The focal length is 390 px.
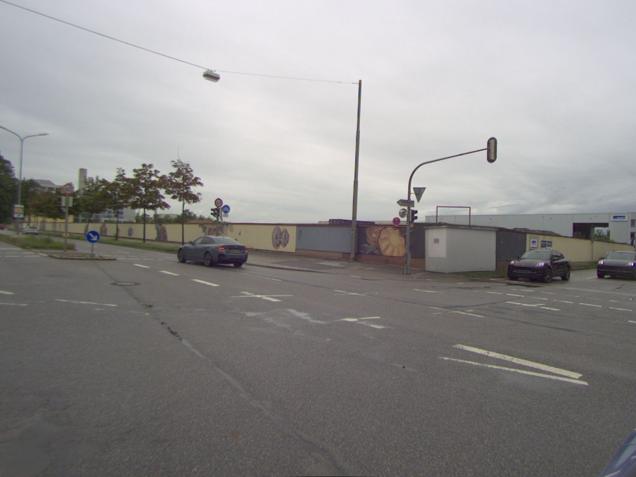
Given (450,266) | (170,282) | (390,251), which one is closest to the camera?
(170,282)

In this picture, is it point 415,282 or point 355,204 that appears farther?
point 355,204

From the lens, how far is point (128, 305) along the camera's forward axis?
25.2 feet

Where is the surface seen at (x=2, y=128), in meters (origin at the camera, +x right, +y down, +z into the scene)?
(-29.52, -9.95, 37.84)

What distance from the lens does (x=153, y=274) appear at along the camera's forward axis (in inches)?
539

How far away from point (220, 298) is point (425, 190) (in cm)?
1318

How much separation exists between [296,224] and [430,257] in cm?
1175

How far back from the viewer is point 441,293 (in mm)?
12437

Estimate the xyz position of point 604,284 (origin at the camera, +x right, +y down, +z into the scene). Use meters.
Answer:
(13.67, 2.13, 18.43)

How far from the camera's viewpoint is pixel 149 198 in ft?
116

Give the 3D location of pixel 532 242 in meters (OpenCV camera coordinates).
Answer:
(14.38, 0.24, 25.93)

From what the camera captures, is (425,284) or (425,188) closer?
(425,284)

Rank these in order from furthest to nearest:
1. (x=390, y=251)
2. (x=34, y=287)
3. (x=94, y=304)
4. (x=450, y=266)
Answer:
(x=390, y=251) → (x=450, y=266) → (x=34, y=287) → (x=94, y=304)

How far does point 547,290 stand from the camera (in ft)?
47.7

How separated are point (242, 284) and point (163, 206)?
92.7 ft

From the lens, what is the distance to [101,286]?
33.2 feet

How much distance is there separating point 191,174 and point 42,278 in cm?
1913

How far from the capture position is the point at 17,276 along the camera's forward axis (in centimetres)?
1171

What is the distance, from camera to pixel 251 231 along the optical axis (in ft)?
114

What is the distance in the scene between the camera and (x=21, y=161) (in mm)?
38855

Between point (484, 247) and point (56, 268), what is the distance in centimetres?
1973

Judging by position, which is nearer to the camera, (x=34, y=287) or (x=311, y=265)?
(x=34, y=287)

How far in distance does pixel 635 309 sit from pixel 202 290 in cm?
1166
